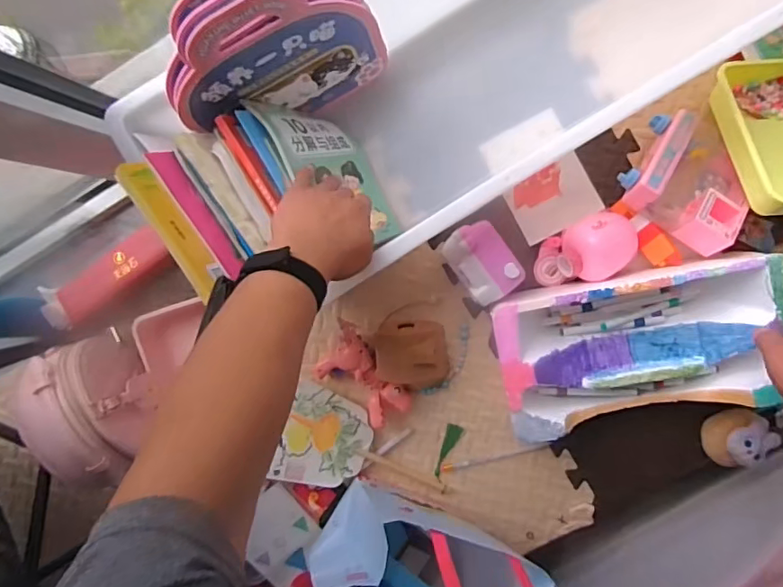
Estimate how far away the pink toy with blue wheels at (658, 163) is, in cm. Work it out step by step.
Endpoints: (686, 111), (629, 216)
Physical size ≈ 14.6 cm
Size in the image = √((686 − 629)² + (216 − 111)²) = 119 px
Focal length ≈ 530 px
Depth = focal length × physical size / size in the image = 530 × 14.6 / 119 = 65.0 cm
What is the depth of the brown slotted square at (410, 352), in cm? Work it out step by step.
Endpoints: (374, 355), (450, 355)
Physical size ≈ 10.3 cm
Size in the image = 450 − 374 = 76 px
Depth = focal length × physical size / size in the image = 530 × 10.3 / 76 = 71.8 cm
